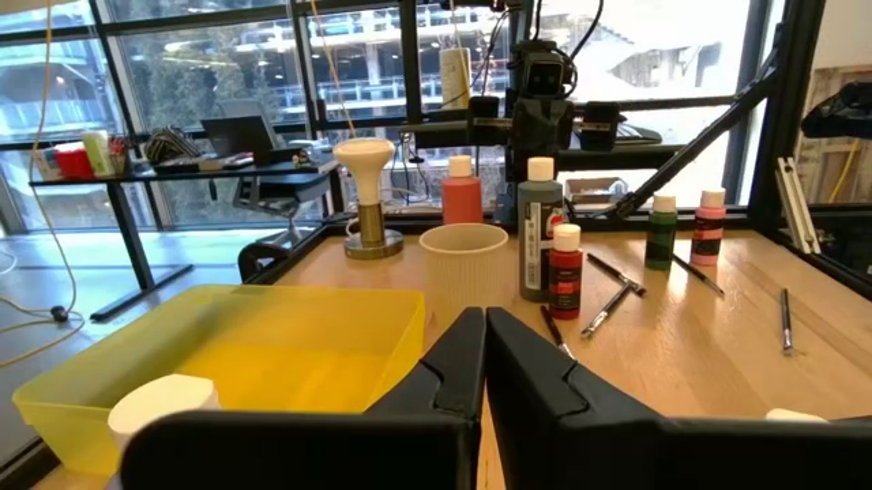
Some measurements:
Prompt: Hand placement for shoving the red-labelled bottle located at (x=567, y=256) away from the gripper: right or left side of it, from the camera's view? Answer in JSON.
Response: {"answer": "left"}

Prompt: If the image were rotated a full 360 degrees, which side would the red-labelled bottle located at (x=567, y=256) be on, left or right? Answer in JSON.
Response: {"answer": "right"}

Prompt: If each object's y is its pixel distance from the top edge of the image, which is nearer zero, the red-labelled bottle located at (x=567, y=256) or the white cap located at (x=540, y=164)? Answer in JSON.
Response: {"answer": "the white cap"}

